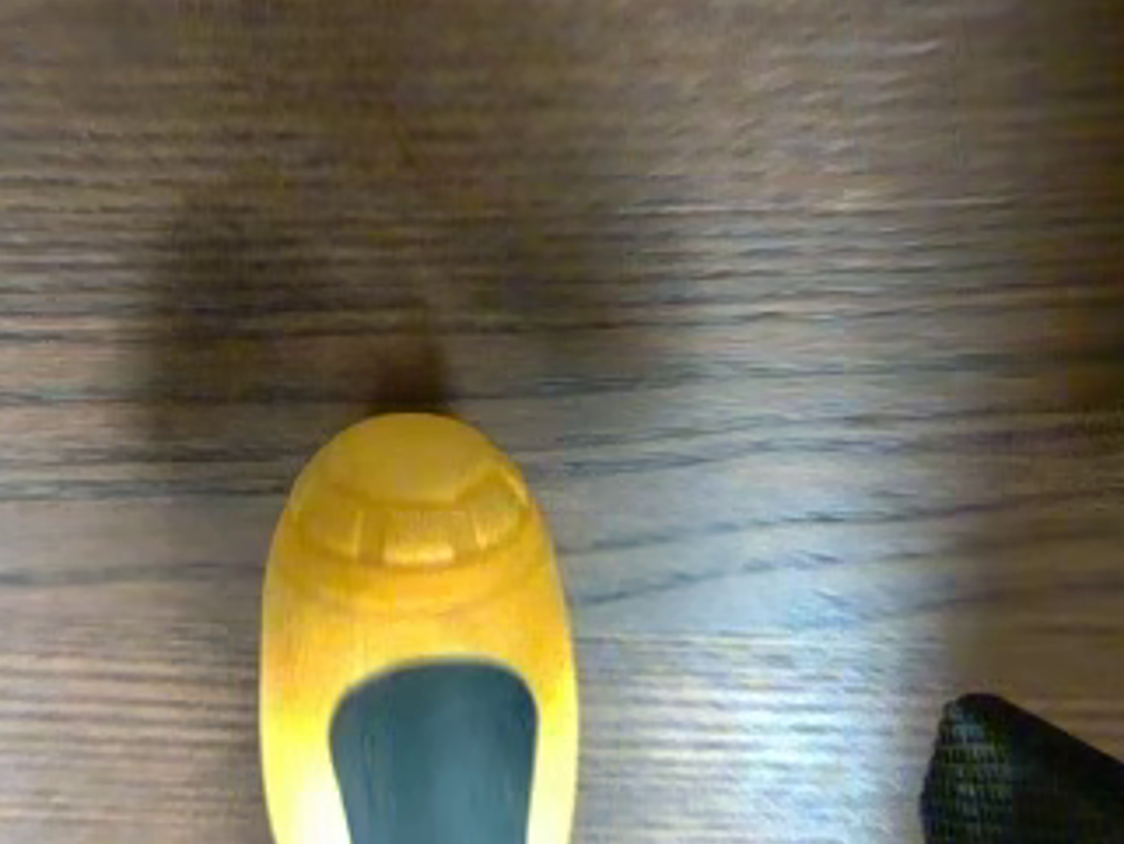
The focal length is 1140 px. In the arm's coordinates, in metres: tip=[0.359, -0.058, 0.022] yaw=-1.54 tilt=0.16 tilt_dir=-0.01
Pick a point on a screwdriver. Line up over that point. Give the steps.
Screwdriver: pixel (421, 709)
Spot straight below the gripper: (388, 751)
Error right in the image ≈ 0.003 m
Error up in the image ≈ 0.005 m
Image right, in the arm's axes = (cos(yaw), sin(yaw)) = (cos(-1.54), sin(-1.54)) = (0.031, -1.000)
Image up, in the arm's axes = (-sin(yaw), cos(yaw)) = (1.000, 0.031)
Move = error right · image right + error up · image up = 0.003 · (0.031, -1.000) + 0.005 · (1.000, 0.031) = (0.005, -0.003) m
Target = tip + move = (0.359, -0.058) + (0.005, -0.003) = (0.364, -0.061) m
Length of the move = √(0.005² + (-0.003)²) = 0.006 m
Already lined up (within 0.02 m)? 0.006 < 0.02, so yes
